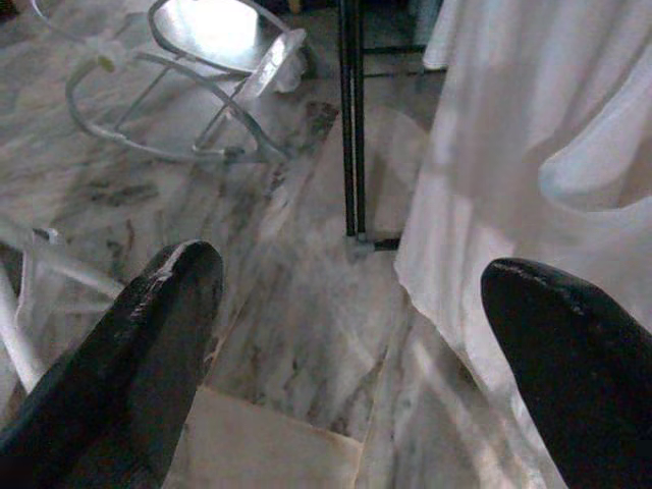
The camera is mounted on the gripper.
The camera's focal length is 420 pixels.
[request] Which is nearer in depth, point (358,247) or point (500,466)?
[reply] point (500,466)
[request] Between point (116,248) and point (523,112), which is at greater depth?
[reply] point (116,248)
[request] Nearer to camera: point (562,450), or point (274,346)?
[reply] point (562,450)
[request] the camera and point (380,325) less than 1000 mm apart?
[reply] yes
